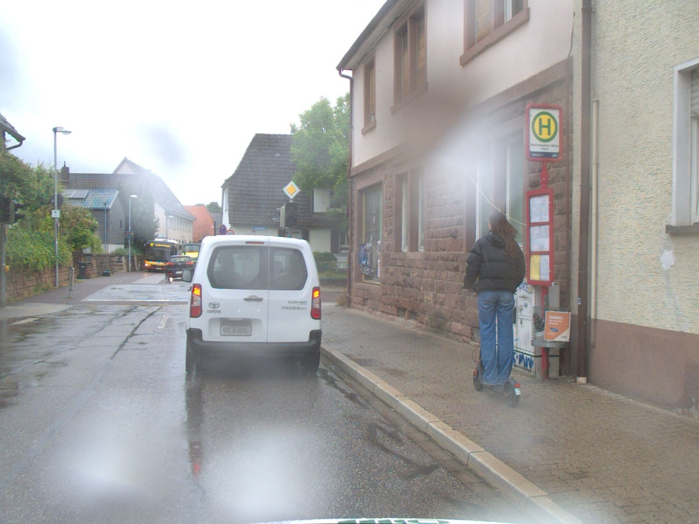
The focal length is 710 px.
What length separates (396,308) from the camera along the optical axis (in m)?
15.6

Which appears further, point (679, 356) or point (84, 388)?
point (84, 388)

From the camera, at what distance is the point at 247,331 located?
28.9 feet

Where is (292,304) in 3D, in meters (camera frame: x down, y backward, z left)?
(0.51, -8.96, 0.72)

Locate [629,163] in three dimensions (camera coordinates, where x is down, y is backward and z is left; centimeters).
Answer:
(-98, -727, -290)

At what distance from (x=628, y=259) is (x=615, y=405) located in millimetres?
1470

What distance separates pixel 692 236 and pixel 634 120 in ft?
4.74

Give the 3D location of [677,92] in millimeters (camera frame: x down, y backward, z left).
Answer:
(-1509, -6533, -3058)

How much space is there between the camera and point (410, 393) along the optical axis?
7.71 metres

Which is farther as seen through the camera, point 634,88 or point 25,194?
point 25,194

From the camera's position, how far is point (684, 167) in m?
6.48

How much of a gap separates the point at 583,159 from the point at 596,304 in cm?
161

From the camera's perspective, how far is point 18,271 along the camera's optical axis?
23519 millimetres

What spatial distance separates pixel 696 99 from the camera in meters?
6.47

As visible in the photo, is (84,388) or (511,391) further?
(84,388)

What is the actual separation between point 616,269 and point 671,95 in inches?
71.1

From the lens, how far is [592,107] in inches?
304

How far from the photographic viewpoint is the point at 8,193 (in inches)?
727

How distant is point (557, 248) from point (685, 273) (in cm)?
168

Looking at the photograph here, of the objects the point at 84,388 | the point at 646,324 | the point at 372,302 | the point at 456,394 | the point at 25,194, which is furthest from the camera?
the point at 25,194

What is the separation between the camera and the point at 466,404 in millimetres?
7044

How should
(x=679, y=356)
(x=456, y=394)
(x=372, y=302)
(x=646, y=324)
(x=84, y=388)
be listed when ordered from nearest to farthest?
1. (x=679, y=356)
2. (x=646, y=324)
3. (x=456, y=394)
4. (x=84, y=388)
5. (x=372, y=302)

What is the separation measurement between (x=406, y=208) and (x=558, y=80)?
728 cm
